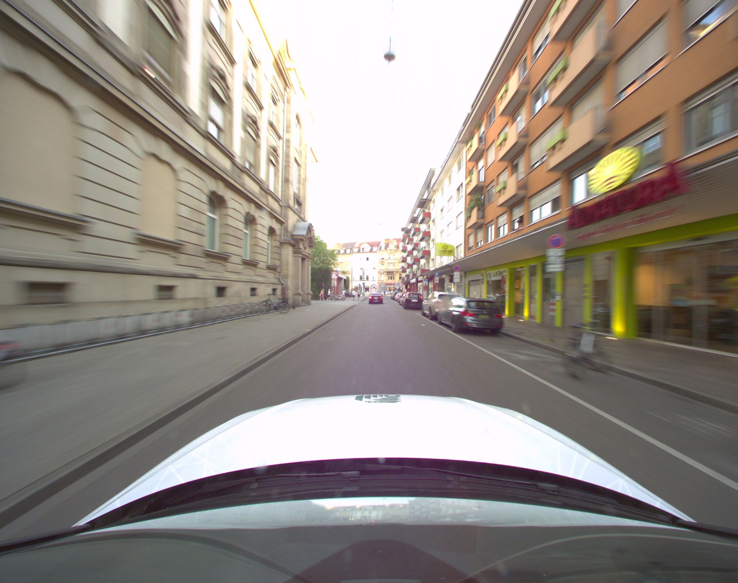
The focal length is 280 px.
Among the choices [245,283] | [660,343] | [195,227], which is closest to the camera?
[660,343]

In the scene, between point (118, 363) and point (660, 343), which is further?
point (660, 343)

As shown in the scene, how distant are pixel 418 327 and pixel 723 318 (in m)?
11.0

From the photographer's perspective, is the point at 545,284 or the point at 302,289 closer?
the point at 545,284

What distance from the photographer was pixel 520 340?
9.57 meters

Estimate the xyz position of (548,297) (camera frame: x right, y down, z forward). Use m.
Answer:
(8.51, 0.38, 13.50)

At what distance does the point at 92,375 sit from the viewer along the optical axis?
4.50m

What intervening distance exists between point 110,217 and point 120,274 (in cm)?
156

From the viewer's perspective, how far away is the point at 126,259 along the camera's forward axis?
27.0 feet

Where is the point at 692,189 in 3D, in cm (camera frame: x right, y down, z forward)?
(681, -212, 590)

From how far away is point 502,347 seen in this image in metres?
8.12

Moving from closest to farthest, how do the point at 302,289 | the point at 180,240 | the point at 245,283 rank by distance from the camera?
the point at 180,240, the point at 245,283, the point at 302,289

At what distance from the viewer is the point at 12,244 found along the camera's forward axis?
5.67 m

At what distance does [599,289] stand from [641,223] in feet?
15.0

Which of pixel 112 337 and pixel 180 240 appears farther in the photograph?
pixel 180 240

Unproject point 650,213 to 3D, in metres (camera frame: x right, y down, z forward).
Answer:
(7.11, -1.94, 7.11)

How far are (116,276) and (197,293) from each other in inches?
136

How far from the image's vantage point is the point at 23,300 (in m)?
5.60

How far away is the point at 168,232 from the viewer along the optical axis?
998 cm

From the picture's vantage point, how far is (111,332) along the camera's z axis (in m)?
6.68

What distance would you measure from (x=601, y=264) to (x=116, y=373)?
14.3 metres

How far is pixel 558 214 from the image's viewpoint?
12149 millimetres

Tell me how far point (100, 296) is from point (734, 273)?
1833 cm
